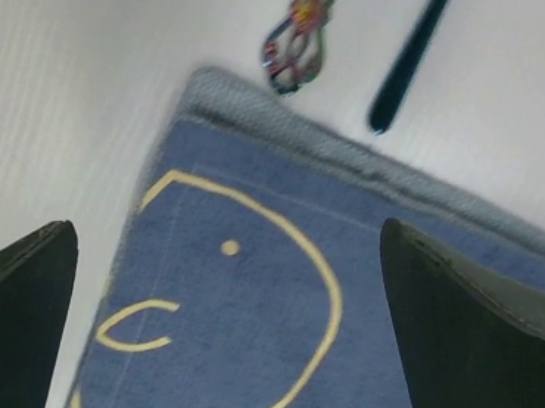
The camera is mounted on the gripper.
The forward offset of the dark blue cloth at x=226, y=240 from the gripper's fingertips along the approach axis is 5.6 cm.
